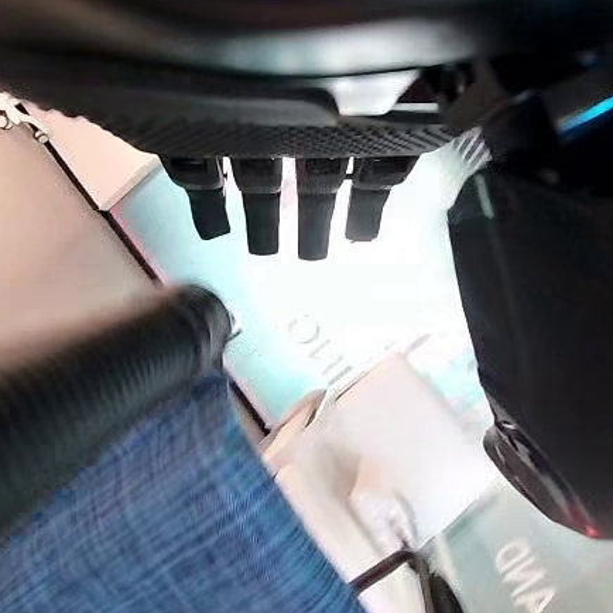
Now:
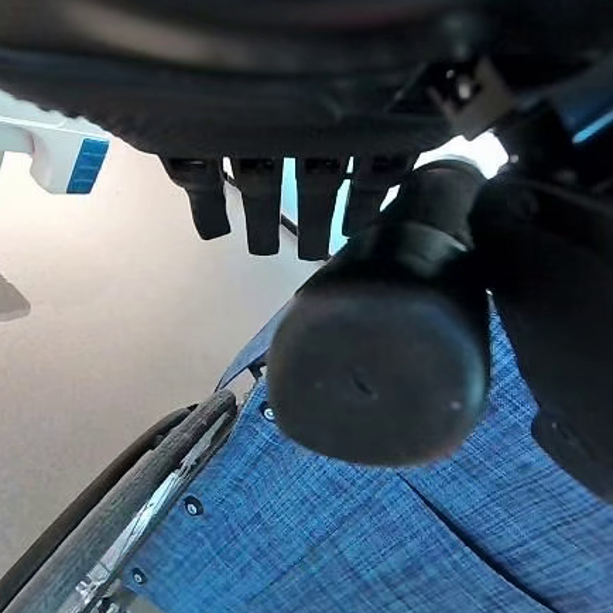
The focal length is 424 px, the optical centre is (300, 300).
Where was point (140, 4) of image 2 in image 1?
on the gripper
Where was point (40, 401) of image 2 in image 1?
out of view
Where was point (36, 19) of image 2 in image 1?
on the gripper
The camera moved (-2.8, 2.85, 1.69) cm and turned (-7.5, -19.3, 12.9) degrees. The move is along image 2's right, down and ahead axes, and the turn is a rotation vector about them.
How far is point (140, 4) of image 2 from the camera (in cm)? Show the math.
Same point in image 1: it moves with the camera, so can't triangulate
Depth by eye ≈ 4.9 cm
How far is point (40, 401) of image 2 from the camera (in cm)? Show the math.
Same point in image 1: out of view, so can't triangulate
Depth by eye ≈ 75.2 cm
